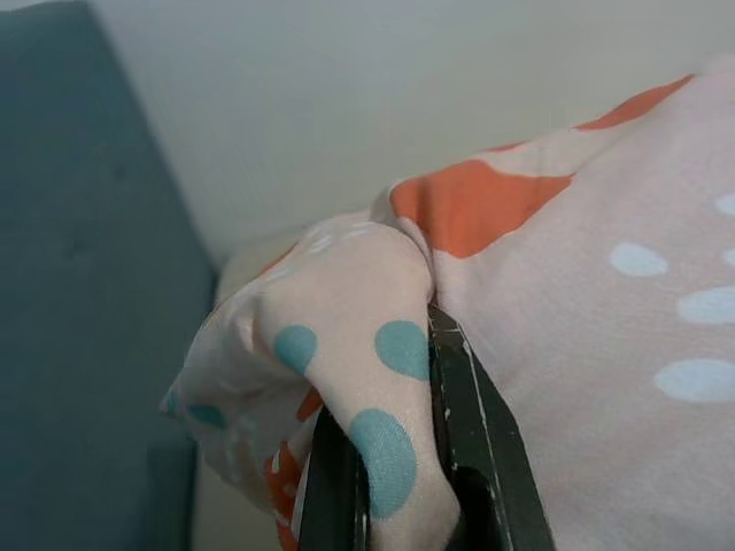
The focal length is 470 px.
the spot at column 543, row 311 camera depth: 0.10 m
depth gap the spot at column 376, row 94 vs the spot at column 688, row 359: 0.75 m
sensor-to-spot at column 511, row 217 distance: 0.12 m
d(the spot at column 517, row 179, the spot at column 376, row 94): 0.77 m
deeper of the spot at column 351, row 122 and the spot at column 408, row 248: the spot at column 351, row 122
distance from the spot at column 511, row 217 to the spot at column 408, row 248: 0.03 m
